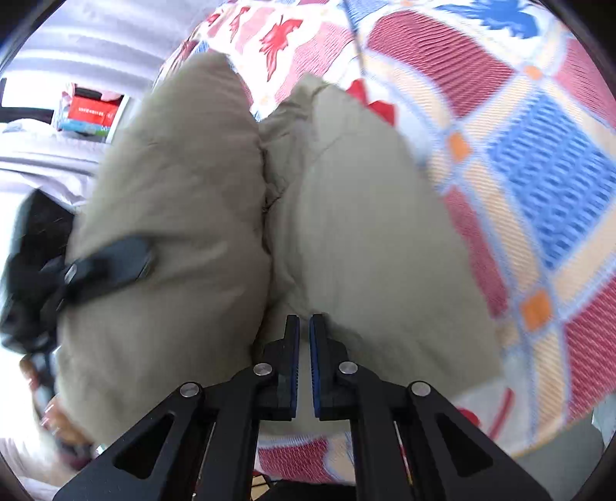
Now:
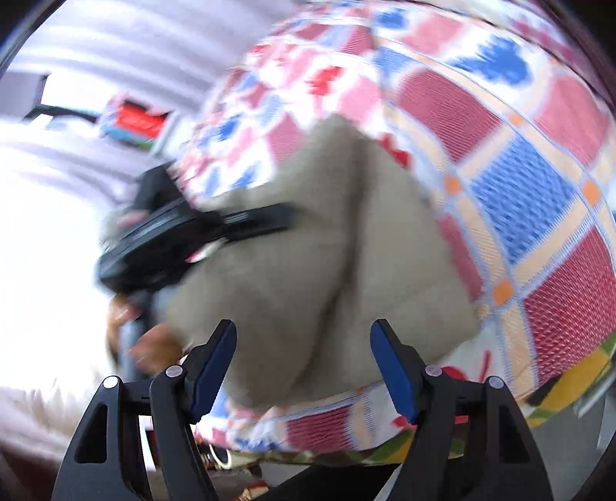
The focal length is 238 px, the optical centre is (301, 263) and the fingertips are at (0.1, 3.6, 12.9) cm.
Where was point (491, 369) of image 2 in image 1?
[512, 413]
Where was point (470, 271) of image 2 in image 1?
[489, 274]
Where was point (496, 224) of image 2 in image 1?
[525, 206]
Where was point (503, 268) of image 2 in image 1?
[537, 273]
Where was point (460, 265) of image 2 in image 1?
[475, 265]
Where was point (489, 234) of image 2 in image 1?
[517, 221]
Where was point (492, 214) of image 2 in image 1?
[519, 192]
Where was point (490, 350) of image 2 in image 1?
[513, 387]
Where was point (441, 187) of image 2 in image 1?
[443, 149]
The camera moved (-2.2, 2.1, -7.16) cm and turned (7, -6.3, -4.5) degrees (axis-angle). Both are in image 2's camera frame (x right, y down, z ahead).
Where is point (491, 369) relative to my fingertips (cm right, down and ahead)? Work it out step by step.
Match in image 1: (512, 413)
Lens distortion: too large to triangulate
Estimated depth ~ 11.5 cm
Right of the camera ~ 13.4 cm
Down from the camera ~ 7.5 cm
From the fingertips = (right, down, depth) - fingertips = (13.4, 7.5, 11.5) - (0.1, 3.6, 12.9) = (13.3, 3.9, -1.4) cm
Between the fingers? no
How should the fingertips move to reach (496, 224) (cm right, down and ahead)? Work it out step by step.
Match in image 1: (525, 206)
Lens distortion: too large to triangulate
Estimated depth ~ 14.8 cm
Right of the camera ~ 16.4 cm
Down from the camera ~ -3.3 cm
From the fingertips = (right, down, depth) - fingertips = (16.4, -3.3, 14.8) - (0.1, 3.6, 12.9) = (16.3, -6.9, 1.9) cm
Between the fingers? no
